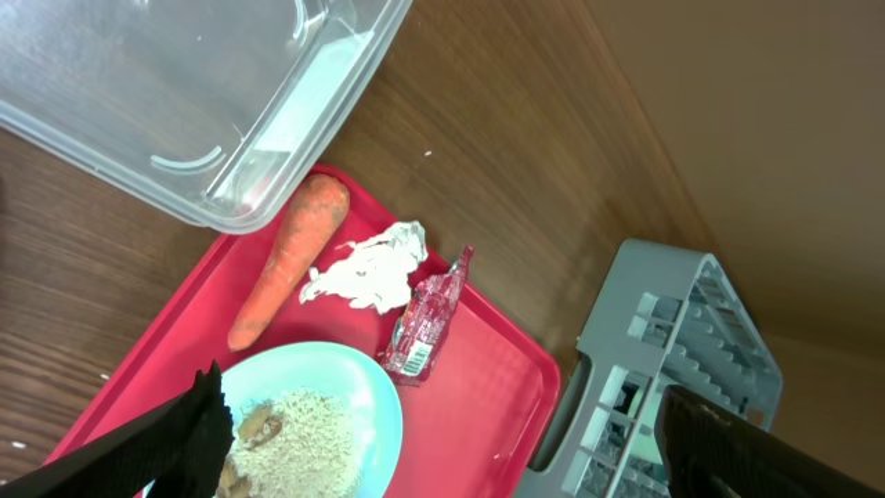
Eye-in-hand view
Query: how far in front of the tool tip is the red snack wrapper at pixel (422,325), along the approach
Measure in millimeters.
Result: About 239 mm, forward only.
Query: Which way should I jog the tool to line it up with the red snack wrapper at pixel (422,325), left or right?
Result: Left.
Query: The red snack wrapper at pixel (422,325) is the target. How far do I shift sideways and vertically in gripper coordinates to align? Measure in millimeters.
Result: It's 17 mm left and 150 mm down in the gripper's frame.
